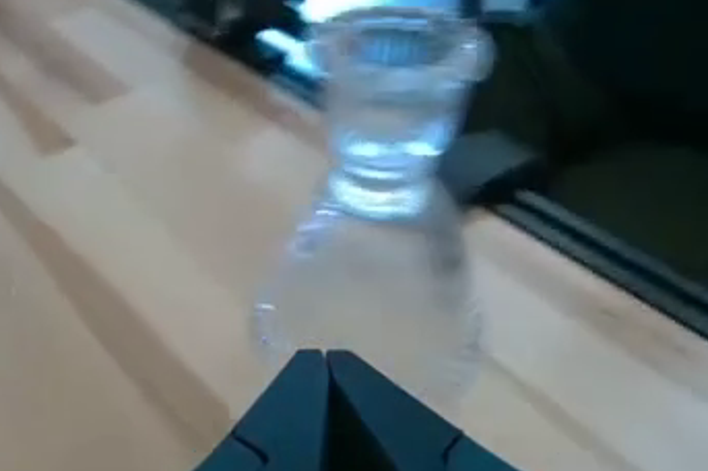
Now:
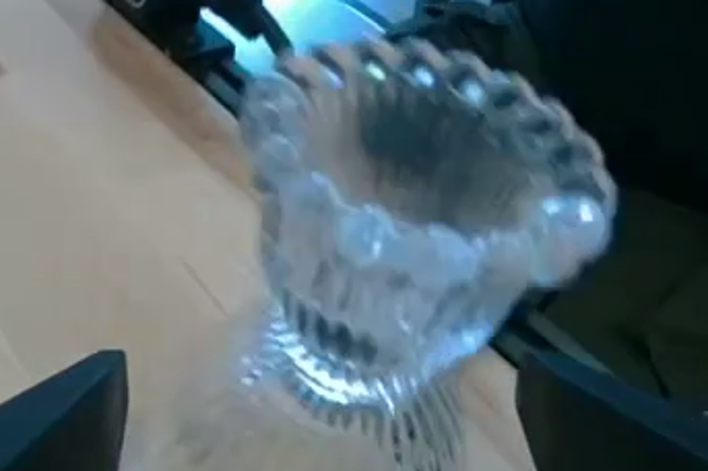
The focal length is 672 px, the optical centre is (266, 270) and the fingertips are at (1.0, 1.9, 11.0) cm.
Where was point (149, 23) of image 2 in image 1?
[226, 43]
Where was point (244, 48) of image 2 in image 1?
[294, 53]
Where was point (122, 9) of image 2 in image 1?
[207, 38]
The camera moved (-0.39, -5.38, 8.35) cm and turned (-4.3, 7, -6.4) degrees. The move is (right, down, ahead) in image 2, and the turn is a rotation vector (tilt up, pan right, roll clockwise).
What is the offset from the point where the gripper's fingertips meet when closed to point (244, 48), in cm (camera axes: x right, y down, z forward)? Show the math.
Match in image 1: (294, 53)
Lens distortion: small
Without the rotation = (294, 53) rotated by (4.3, -7, 6.4) degrees = (239, -4)
Disparity in y = -4 - 48 = -52 px
Pixels from centre = -4 - 270 = -274 px
Depth = (focal length × move down - pixels from centre × move ahead) / disparity = (672 × (-5.38) - (-274) × 8.35) / (-52) = (-3615.36 - (-2287.9)) / (-52) = -1327.46 / (-52) = 25.5 cm
Right of the camera = (x - centre x) × depth / focal length = (244 - 266) × 25.5 / 672 = -0.8 cm
Down from the camera = (y - centre y) × depth / focal length = (48 - 270) × 25.5 / 672 = -8.4 cm
Offset = (right, down, depth) - fingertips = (-0.8, -8.4, 25.5) - (1.0, 1.9, 11.0) = (-1.8, -10.3, 14.5) cm
Would the fingertips close on that exact spot? no
